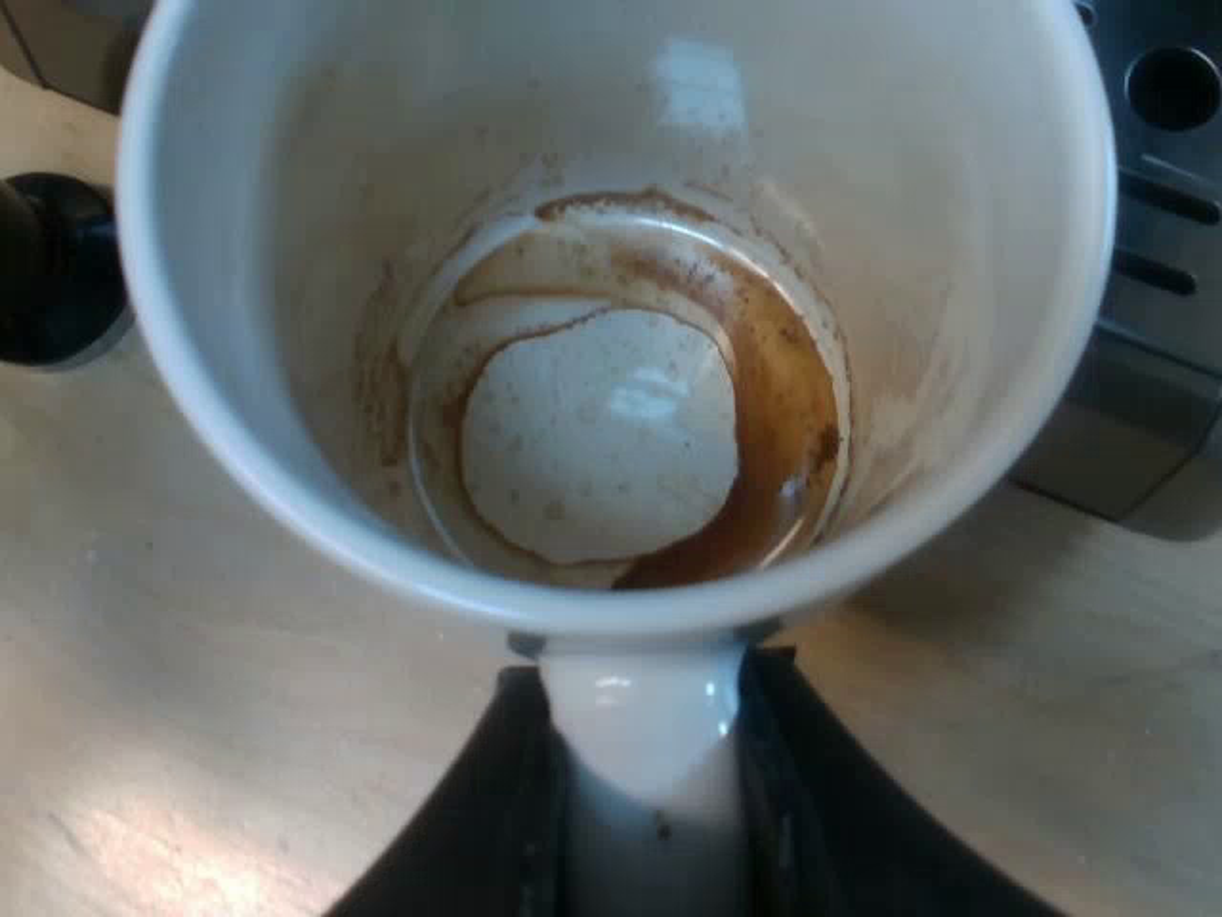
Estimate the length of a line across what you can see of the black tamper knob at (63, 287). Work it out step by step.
Actual size: about 4.9 cm
Edges: (63, 174), (63, 362)
Size in pixels = 362 - 174 = 188 px
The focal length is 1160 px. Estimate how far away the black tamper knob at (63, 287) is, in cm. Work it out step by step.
Depth = focal length * actual size / size in pixels = 1160 * 4.9 / 188 = 30.2 cm
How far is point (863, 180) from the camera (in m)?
0.136
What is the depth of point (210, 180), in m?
0.105
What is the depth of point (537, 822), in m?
0.084
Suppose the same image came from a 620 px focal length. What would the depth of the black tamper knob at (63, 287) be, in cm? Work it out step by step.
Depth = focal length * actual size / size in pixels = 620 * 4.9 / 188 = 16.2 cm
